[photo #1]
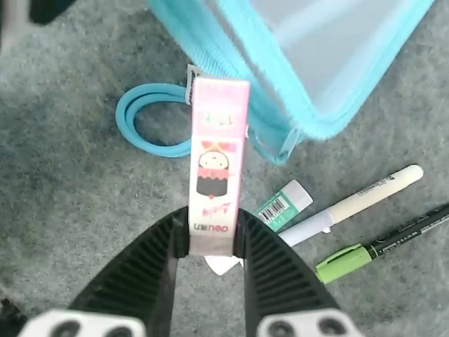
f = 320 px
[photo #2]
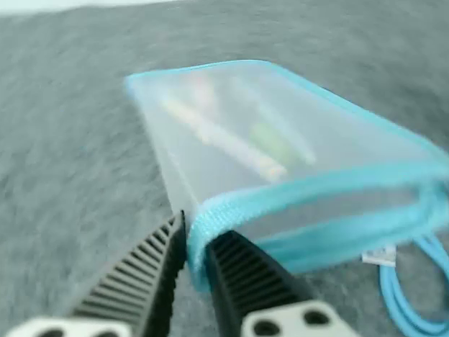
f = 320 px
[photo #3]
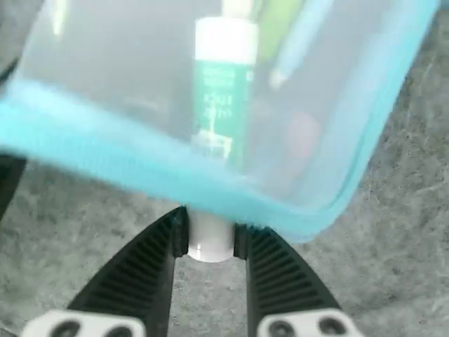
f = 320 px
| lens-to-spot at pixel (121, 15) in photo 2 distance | 32.4 cm |
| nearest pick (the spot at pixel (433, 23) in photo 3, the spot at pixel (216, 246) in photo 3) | The spot at pixel (216, 246) in photo 3 |
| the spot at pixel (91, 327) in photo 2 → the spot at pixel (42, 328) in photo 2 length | 1.1 cm |
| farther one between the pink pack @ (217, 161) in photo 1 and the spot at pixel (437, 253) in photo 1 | The spot at pixel (437, 253) in photo 1 |
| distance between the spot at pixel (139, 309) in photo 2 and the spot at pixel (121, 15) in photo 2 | 31.7 cm |
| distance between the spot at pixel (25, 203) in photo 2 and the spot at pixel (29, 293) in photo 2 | 6.2 cm |
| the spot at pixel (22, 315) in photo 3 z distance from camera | 23.5 cm |
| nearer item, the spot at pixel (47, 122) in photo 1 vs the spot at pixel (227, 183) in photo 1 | The spot at pixel (227, 183) in photo 1 |
